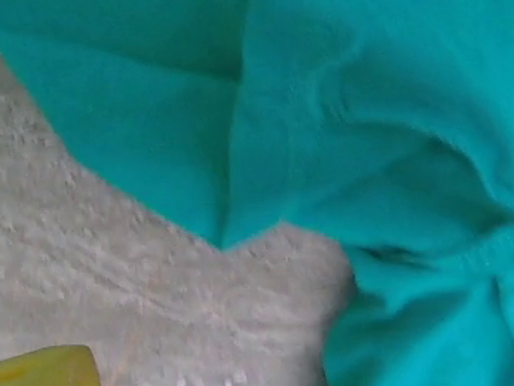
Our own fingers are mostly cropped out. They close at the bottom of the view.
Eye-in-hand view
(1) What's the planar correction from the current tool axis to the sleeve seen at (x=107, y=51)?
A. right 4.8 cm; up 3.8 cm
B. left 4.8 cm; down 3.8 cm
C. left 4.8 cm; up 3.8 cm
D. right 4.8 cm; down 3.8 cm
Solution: C
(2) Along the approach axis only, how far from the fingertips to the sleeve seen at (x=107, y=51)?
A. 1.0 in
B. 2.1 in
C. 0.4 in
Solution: B
